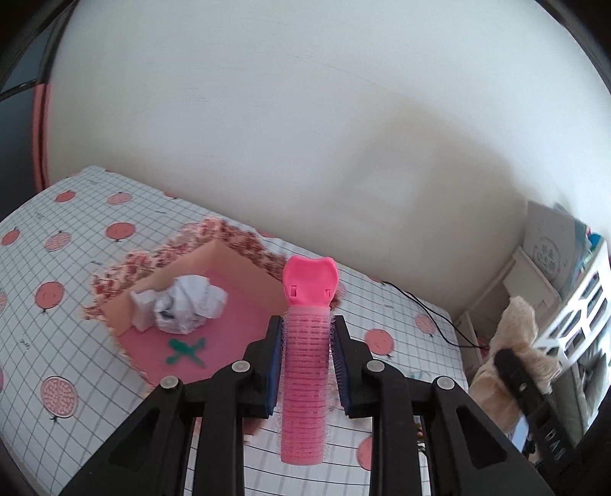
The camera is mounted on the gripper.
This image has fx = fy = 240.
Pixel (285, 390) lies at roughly 9.5 centimeters from the camera.
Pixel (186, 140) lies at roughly 51.1 centimeters from the camera.
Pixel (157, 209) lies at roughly 48.1 centimeters from the camera.
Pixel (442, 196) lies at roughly 47.3 centimeters from the camera.
